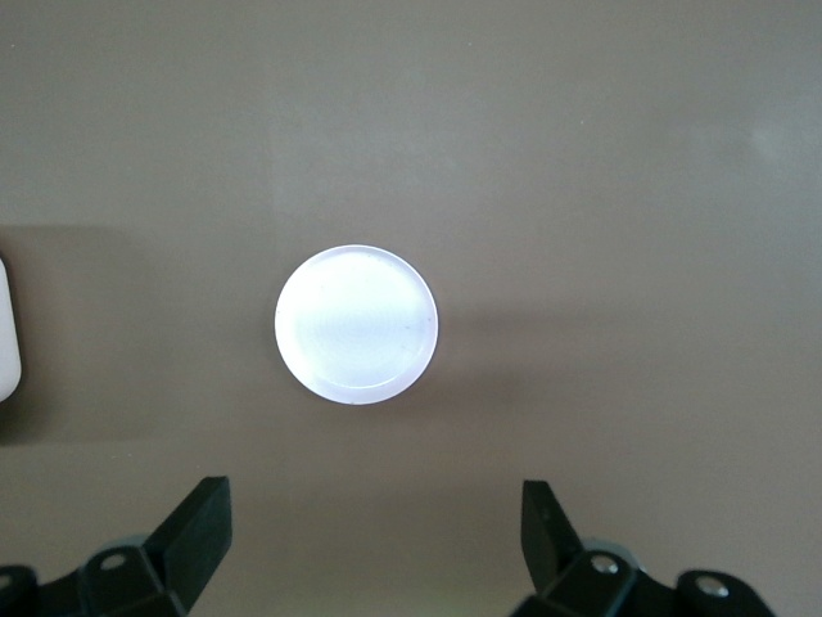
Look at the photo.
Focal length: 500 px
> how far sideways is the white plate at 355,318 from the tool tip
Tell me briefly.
Roughly 0.054 m left.
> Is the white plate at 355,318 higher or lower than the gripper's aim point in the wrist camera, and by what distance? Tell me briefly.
Estimate: 0.003 m up.
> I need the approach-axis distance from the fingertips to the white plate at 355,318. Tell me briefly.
Close to 0.420 m.
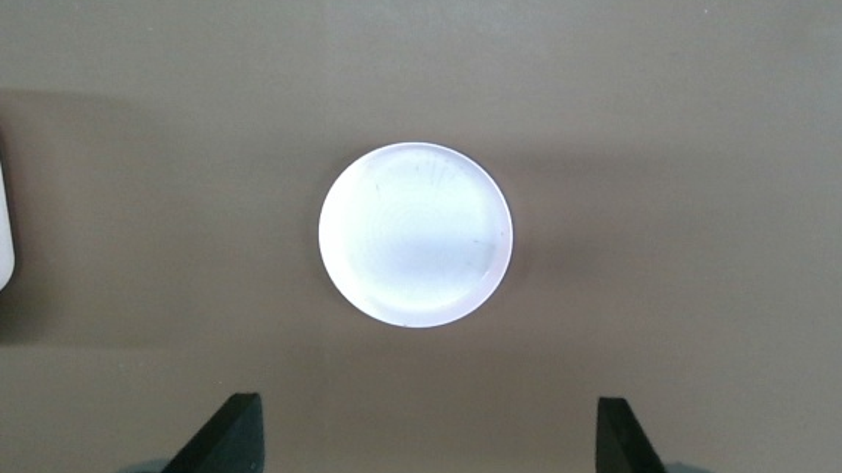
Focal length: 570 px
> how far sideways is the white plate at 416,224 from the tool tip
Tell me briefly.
Roughly 0.041 m left.
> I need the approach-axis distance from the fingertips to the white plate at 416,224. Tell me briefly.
Close to 0.396 m.
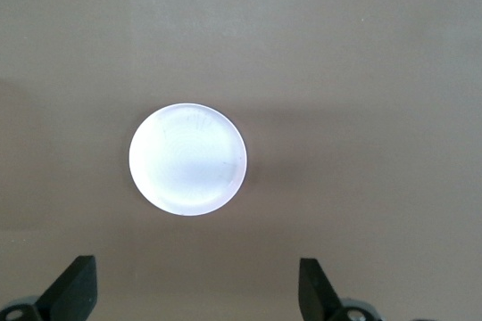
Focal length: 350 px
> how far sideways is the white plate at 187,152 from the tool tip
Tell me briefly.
Roughly 0.044 m left.
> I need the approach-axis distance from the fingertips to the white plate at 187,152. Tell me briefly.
Close to 0.396 m.
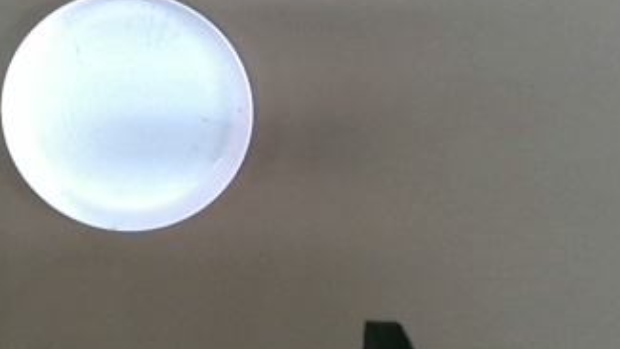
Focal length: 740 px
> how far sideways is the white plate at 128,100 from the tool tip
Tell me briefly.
Roughly 0.041 m left.
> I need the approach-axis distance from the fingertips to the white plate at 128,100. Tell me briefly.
Close to 0.396 m.
